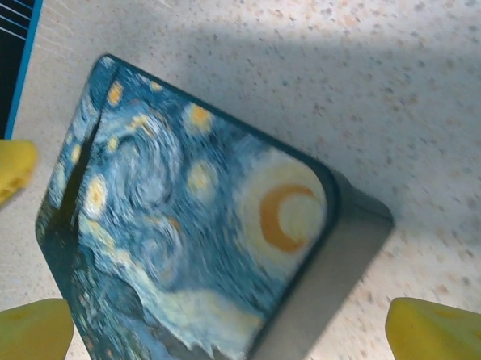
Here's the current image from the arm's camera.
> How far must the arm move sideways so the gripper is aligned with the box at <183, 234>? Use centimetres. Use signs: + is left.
1.7
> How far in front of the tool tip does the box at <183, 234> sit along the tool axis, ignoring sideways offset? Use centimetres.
3.1
